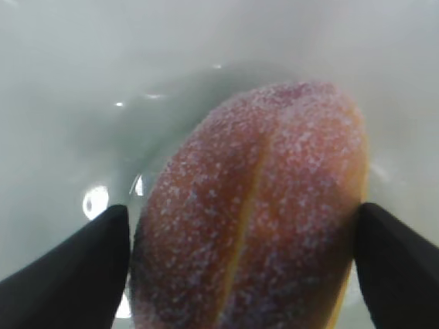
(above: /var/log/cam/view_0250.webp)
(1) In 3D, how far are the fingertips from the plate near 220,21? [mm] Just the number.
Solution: 72
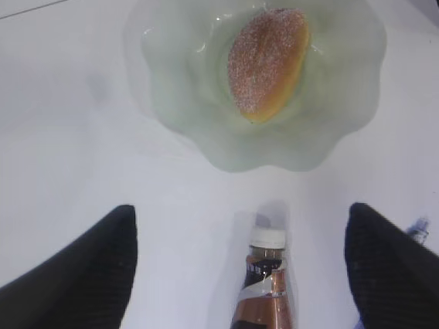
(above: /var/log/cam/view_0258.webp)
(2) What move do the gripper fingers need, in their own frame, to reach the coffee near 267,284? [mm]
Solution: right: 25, down: 170, forward: 161
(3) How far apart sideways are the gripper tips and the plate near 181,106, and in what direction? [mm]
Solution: left: 54
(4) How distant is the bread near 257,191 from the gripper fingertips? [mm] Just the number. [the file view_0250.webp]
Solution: 33
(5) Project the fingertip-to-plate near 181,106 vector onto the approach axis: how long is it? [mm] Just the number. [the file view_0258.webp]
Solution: 240
